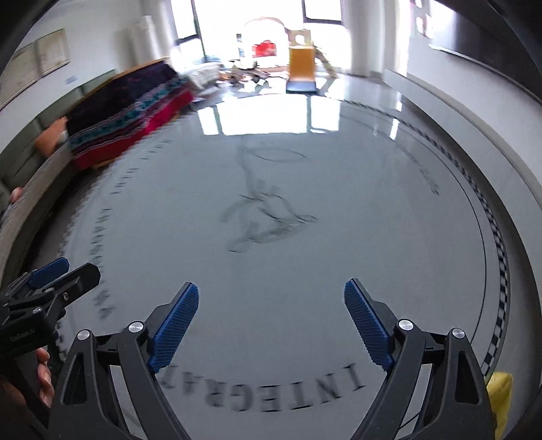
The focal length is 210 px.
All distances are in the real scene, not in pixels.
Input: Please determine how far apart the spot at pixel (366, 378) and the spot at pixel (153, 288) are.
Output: Best guess: 205 mm.
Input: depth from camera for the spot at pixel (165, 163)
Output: It's about 325 mm away.
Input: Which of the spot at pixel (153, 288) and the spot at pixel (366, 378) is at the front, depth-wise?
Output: Going with the spot at pixel (366, 378).
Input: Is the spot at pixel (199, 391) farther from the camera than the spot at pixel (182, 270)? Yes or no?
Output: No
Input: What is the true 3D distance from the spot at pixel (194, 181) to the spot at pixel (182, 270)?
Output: Roughly 145 mm.
